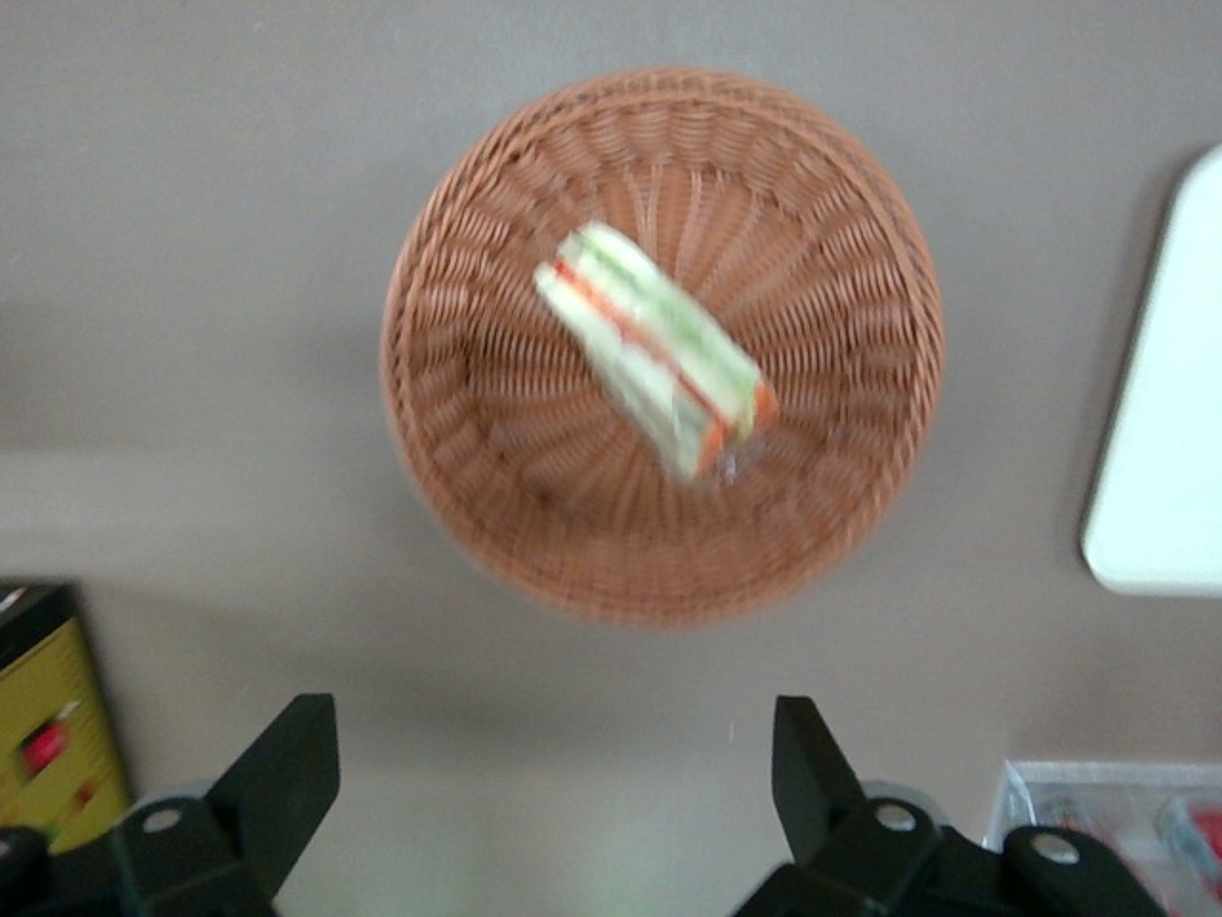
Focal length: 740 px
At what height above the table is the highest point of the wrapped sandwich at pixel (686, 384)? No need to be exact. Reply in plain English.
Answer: Its top is 127 millimeters up.
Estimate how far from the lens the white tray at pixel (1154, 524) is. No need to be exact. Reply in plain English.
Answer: Around 466 millimeters.
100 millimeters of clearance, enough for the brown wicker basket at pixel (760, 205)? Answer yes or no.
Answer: no
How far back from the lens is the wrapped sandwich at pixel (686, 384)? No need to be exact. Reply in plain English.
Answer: 326 millimeters, roughly.
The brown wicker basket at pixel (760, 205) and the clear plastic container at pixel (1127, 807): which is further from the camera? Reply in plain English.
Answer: The clear plastic container, I'd say.
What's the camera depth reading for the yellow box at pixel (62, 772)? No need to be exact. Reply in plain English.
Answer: It's 475 millimeters away.
